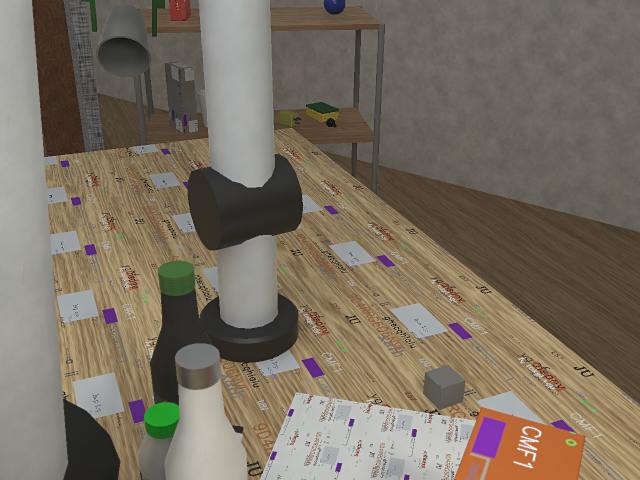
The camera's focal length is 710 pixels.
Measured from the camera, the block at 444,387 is 77.3 cm away.
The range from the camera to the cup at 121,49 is 111.0 cm.
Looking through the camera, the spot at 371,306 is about 97.9 cm away.
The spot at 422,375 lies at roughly 84.2 cm from the camera.
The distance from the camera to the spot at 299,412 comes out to 78.1 cm.
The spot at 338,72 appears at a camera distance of 327.3 cm.
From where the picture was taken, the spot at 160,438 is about 57.6 cm away.
